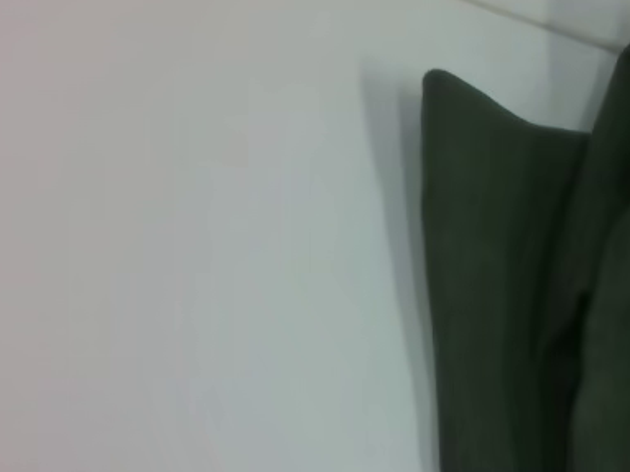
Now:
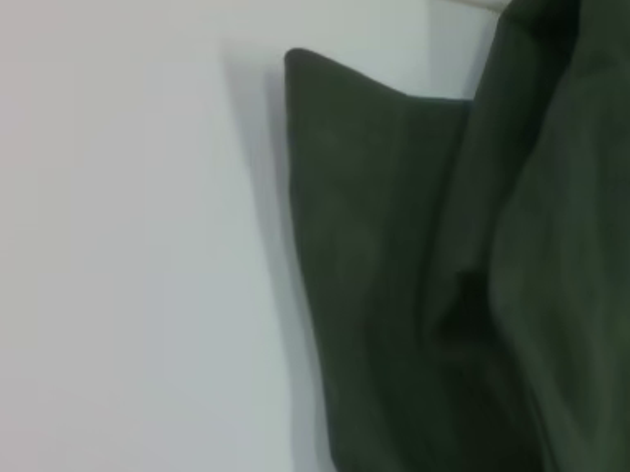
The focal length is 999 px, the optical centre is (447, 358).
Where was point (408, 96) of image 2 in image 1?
[532, 124]
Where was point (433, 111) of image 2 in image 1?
[554, 140]
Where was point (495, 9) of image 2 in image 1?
[612, 49]
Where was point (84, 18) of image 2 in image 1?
[236, 29]
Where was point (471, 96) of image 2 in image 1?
[589, 129]
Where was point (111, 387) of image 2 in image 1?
[248, 376]
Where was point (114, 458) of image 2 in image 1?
[249, 443]
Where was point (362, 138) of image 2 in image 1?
[488, 160]
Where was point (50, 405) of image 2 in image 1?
[193, 388]
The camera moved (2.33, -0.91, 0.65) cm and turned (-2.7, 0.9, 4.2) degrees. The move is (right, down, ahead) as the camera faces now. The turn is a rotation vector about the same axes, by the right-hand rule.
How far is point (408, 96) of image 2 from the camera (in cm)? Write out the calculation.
Match in image 1: (532, 124)
Lens distortion: small
Without the rotation = (532, 124) rotated by (2.7, -0.9, -4.2) degrees = (498, 69)
Parallax in x = 498 − 408 = 90 px
Pixels from centre = 498 − 447 = 51 px
Depth = (focal length × move right − pixels from centre × move ahead) / parallax = (999 × 2.33 − 51 × 0.65) / 90 = (2327.67 − 33.15) / 90 = 2294.52 / 90 = 25.5 cm
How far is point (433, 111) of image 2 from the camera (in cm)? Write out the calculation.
Match in image 1: (554, 140)
Lens distortion: small
Without the rotation = (554, 140) rotated by (2.7, -0.9, -4.2) degrees = (521, 84)
Parallax in x = 521 − 433 = 88 px
Pixels from centre = 521 − 447 = 74 px
Depth = (focal length × move right − pixels from centre × move ahead) / parallax = (999 × 2.33 − 74 × 0.65) / 88 = (2327.67 − 48.1) / 88 = 2279.57 / 88 = 25.9 cm
